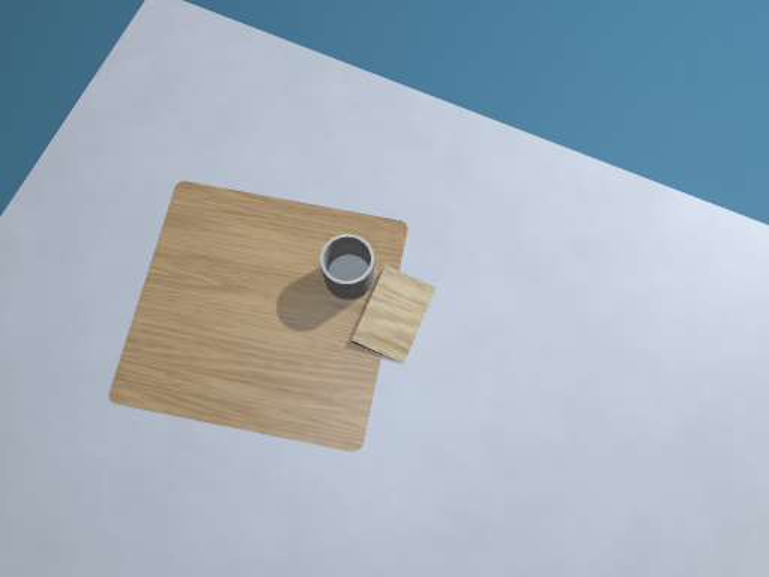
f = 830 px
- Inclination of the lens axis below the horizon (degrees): 70
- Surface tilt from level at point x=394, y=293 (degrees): 9
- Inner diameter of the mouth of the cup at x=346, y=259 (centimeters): 5.1
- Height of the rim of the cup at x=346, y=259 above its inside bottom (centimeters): 4.8
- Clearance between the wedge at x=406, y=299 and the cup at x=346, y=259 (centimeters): 0.6
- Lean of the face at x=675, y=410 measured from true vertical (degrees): 90
